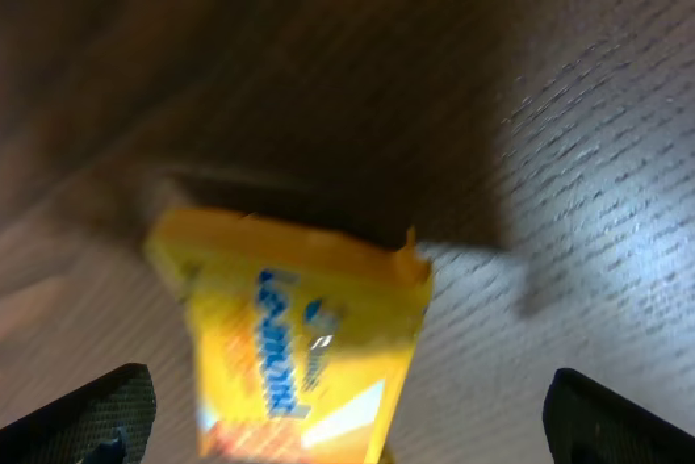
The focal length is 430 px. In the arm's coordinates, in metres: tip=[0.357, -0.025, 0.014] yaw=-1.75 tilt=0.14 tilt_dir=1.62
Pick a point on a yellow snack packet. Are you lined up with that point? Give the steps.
Yellow snack packet: at (306, 300)
Spot straight below the gripper: (342, 387)
Offset right in the picture: about -0.007 m
Offset up in the picture: about 0.022 m
Picture right, in the arm's axes = (cos(yaw), sin(yaw)) = (cos(-1.75), sin(-1.75)) = (-0.178, -0.984)
Picture up, in the arm's axes = (-sin(yaw), cos(yaw)) = (0.984, -0.178)
Move = offset right * picture right + offset up * picture up = -0.007 * (-0.178, -0.984) + 0.022 * (0.984, -0.178) = (0.023, 0.003) m
Target = tip + move = (0.357, -0.025) + (0.023, 0.003) = (0.380, -0.022) m
Length of the move = sqrt(0.023^2 + 0.003^2) = 0.023 m
Lined up (within 0.02 m)? 0.023 >= 0.02, so no
